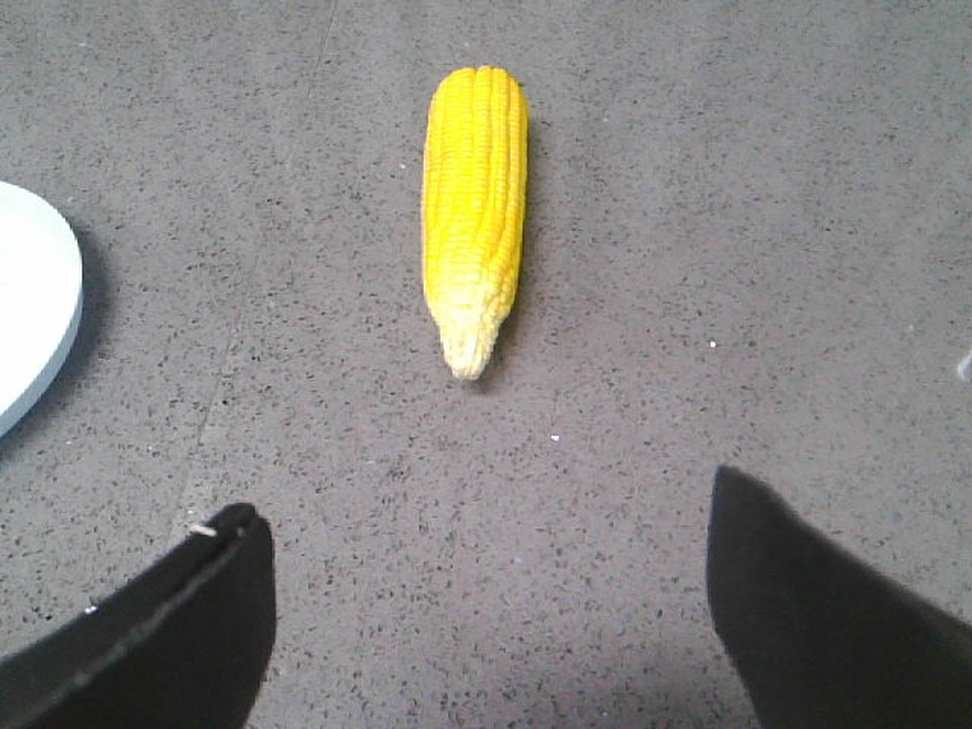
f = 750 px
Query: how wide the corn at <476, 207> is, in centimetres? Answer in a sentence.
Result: Width-wise, the corn at <476, 207> comes in at 4.7 centimetres.
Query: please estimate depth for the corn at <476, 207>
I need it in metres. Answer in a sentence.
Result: Measured from the camera, the corn at <476, 207> is 0.330 metres away.
